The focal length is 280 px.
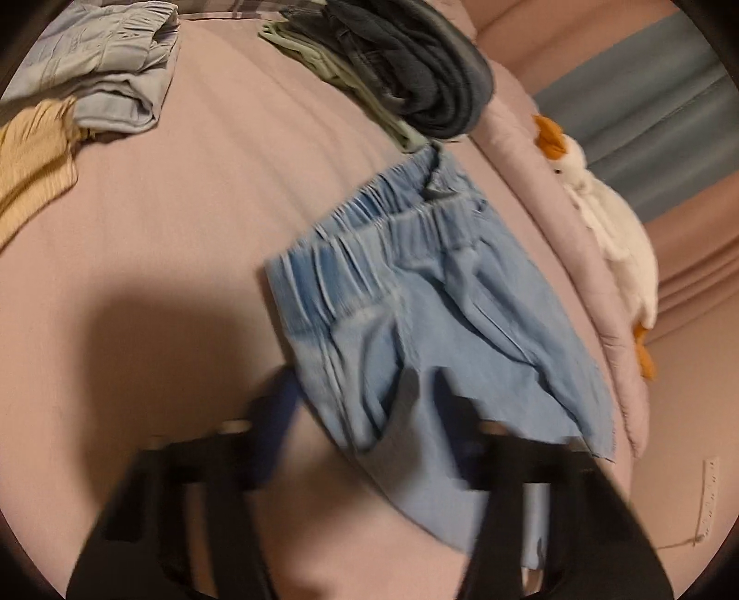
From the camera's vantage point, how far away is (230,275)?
0.335 feet

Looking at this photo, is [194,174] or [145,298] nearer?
[145,298]

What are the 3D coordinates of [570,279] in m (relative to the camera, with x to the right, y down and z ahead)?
(0.357, -0.041, 0.416)

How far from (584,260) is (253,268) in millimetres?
497

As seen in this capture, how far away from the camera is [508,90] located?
1.833 ft

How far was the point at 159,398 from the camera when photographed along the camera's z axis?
0.071 meters

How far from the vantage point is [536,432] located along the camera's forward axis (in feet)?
0.608

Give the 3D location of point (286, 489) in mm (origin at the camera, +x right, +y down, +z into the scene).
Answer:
(-31, 69, 85)

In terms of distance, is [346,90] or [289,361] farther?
[346,90]

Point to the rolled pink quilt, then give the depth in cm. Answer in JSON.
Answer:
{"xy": [573, 259], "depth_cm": 38.7}

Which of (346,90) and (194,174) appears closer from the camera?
(194,174)

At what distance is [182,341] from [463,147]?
1.225ft

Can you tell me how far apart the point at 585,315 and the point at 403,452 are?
19.21 inches

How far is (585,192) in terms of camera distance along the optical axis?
516mm

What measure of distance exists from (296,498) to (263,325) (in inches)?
2.70

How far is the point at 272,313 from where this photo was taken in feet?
0.355

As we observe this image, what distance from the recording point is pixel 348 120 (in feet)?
0.627

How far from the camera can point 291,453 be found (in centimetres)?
9.2
